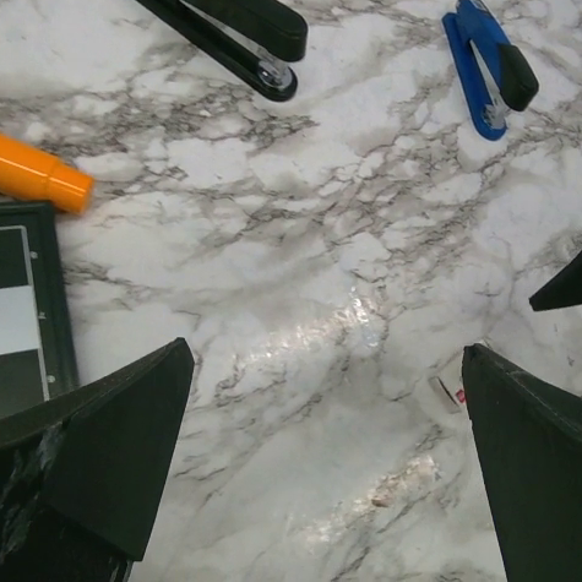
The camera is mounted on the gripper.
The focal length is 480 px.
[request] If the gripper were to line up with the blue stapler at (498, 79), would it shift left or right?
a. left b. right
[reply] b.
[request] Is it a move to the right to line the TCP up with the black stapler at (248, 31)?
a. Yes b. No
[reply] b.
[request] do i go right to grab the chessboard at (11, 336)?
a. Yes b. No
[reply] b.
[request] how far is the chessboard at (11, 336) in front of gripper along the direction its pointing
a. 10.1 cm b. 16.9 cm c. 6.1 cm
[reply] c.
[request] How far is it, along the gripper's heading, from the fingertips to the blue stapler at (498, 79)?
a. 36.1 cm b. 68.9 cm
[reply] a.
